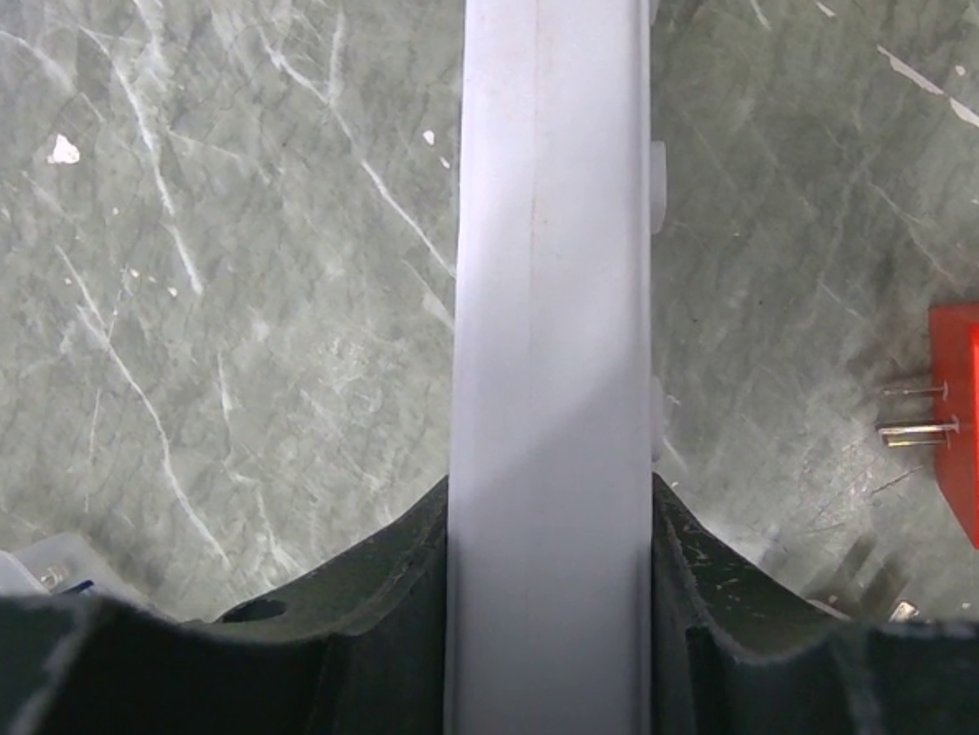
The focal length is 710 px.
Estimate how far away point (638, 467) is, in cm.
10.4
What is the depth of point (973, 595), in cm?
24.1
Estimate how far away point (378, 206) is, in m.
0.243
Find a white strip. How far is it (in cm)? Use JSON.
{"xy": [549, 432], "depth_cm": 10.5}
